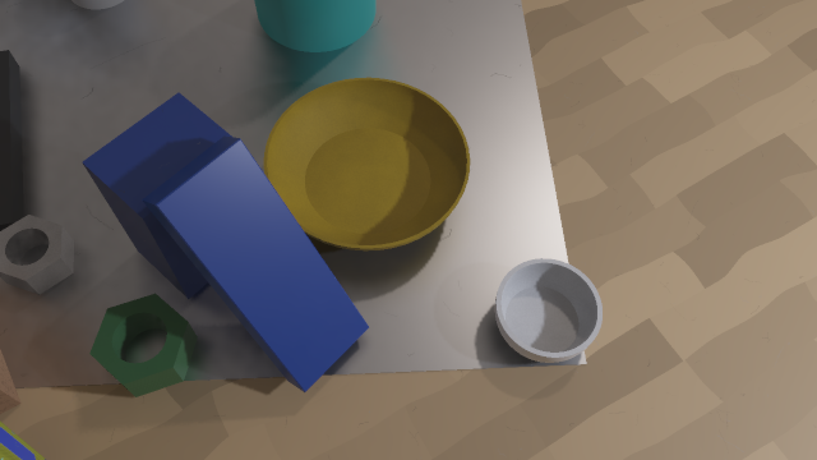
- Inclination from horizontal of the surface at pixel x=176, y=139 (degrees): 0 deg
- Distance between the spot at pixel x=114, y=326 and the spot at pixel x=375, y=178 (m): 0.150m
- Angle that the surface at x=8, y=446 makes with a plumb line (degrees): 0 deg
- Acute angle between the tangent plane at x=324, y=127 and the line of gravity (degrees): 53 deg
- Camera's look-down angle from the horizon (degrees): 61 deg
